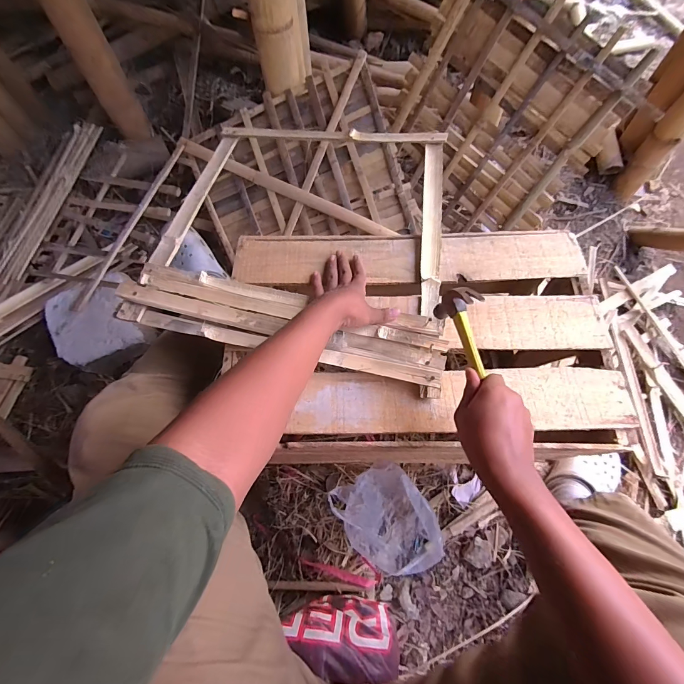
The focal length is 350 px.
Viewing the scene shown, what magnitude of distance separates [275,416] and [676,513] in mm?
923

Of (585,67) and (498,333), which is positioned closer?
(498,333)

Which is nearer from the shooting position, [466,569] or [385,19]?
[466,569]

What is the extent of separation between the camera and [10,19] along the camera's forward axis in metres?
1.125

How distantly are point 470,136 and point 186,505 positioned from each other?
1038 mm

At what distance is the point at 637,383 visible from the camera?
0.845 m

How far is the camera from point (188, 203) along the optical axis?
0.675m

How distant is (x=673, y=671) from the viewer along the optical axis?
0.235 m

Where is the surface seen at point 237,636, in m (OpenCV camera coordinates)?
(-0.115, 0.324, 0.384)

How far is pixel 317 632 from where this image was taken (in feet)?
1.552

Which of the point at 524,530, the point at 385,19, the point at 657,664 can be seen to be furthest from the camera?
the point at 385,19

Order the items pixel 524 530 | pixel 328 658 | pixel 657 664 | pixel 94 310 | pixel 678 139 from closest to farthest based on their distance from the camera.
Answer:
pixel 657 664 → pixel 524 530 → pixel 328 658 → pixel 94 310 → pixel 678 139

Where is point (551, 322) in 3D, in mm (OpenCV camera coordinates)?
(328, -30, 546)

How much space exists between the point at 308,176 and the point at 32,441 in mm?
886

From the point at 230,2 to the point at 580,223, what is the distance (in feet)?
4.404

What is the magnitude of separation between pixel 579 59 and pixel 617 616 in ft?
3.226

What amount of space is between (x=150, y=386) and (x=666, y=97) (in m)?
1.387

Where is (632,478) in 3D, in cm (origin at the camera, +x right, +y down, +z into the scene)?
(63.8, 30.0, 76.5)

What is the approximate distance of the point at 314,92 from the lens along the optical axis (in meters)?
0.876

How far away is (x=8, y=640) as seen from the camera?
0.153 metres

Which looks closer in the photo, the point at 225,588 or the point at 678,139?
the point at 225,588

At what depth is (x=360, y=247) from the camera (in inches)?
24.26

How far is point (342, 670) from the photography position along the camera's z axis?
0.459 meters
